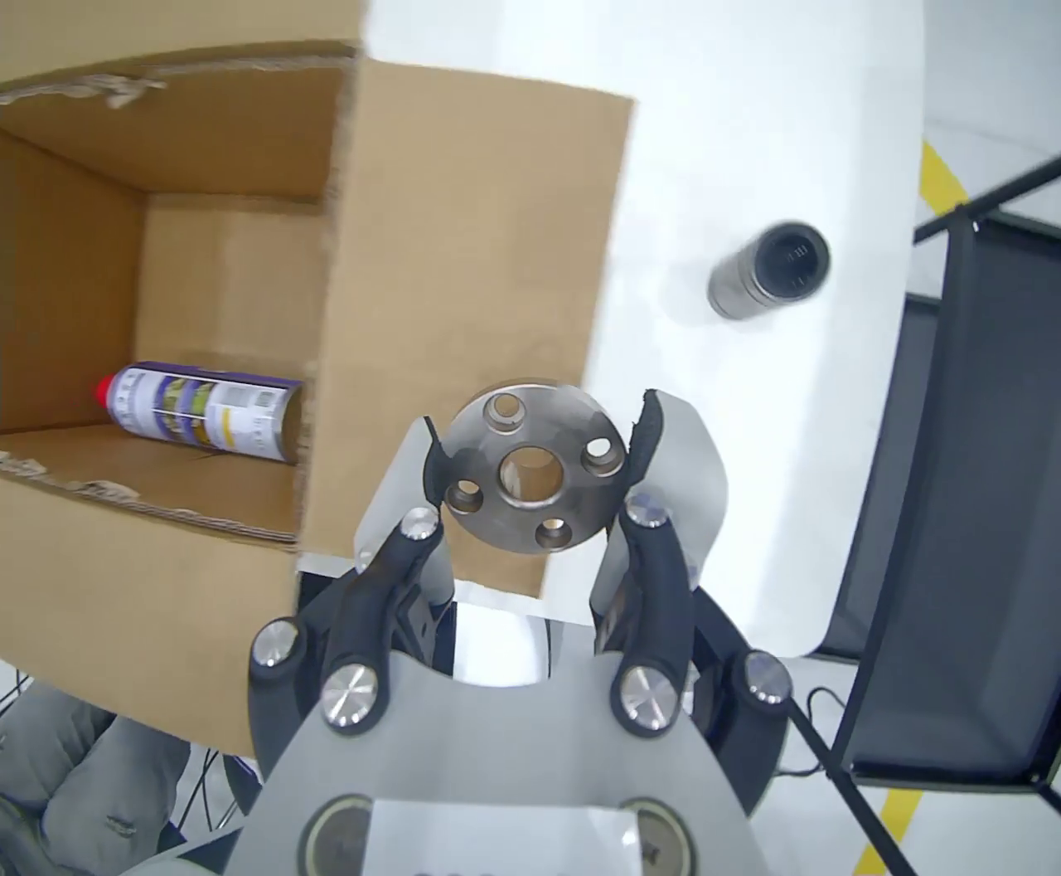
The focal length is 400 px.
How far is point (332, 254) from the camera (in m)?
0.171
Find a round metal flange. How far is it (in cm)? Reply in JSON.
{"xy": [510, 457], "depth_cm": 11.4}
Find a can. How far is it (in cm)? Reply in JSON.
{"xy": [252, 415], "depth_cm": 28.0}
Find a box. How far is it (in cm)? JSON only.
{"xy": [267, 199], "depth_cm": 33.0}
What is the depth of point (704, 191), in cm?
29.9
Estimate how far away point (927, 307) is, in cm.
80.3
